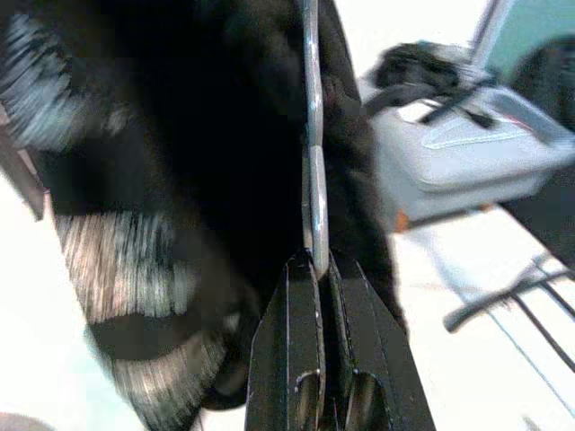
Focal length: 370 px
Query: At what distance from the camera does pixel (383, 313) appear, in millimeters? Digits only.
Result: 76
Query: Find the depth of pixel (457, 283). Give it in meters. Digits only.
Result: 0.986
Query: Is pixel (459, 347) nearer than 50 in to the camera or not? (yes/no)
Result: yes
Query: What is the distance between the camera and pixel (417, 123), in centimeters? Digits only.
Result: 92.7
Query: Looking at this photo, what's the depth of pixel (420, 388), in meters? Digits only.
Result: 0.063
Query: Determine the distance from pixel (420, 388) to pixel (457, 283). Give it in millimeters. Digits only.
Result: 1037
